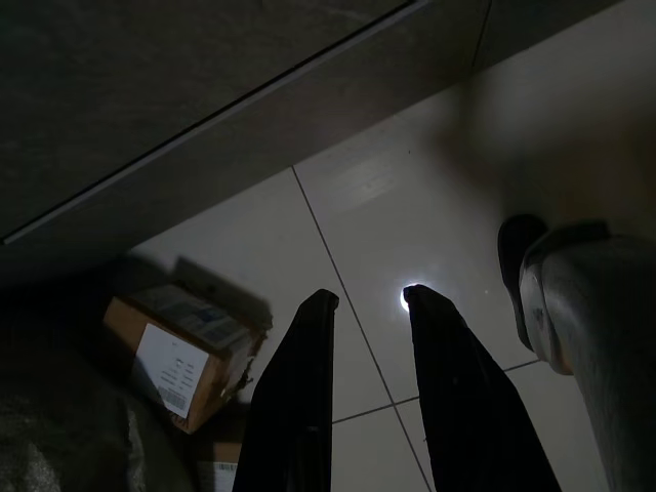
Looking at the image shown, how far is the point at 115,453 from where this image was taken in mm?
496

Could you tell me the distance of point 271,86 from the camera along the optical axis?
327mm

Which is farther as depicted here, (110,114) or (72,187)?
(72,187)

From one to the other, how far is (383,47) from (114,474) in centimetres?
54.3

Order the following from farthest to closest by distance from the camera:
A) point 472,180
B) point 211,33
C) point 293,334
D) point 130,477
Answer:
point 472,180
point 130,477
point 211,33
point 293,334

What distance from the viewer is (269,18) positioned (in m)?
0.24

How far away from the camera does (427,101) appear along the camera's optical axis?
0.64m

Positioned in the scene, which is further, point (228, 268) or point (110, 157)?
point (228, 268)

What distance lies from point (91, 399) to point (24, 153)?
357 millimetres

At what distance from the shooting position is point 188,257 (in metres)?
0.77

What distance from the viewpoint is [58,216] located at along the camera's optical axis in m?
0.41

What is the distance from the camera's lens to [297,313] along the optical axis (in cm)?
9.4

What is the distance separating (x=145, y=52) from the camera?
22.5 centimetres

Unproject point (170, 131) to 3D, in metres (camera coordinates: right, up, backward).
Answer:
(-0.127, 0.089, -0.330)

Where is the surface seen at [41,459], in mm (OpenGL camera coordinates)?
(-292, -218, -419)

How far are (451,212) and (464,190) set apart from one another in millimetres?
39

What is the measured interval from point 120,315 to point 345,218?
36.7cm

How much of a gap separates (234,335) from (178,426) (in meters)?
0.15

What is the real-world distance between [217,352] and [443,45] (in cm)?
46.6

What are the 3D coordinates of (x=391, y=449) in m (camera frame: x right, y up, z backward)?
(0.101, -0.346, -0.697)

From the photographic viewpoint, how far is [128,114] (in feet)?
0.92

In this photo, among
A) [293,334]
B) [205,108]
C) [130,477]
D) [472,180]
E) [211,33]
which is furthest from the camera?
[472,180]
